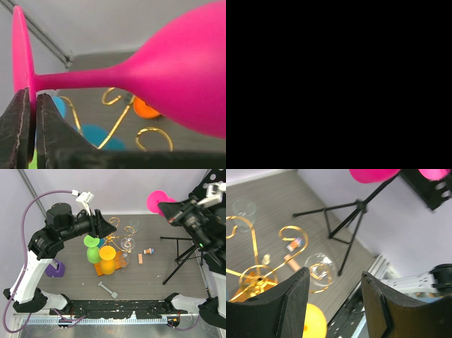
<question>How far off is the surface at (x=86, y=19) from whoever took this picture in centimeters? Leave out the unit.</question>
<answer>99.6</answer>
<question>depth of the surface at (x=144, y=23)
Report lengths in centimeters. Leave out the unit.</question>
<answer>93.3</answer>
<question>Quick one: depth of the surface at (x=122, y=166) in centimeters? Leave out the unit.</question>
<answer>3.5</answer>
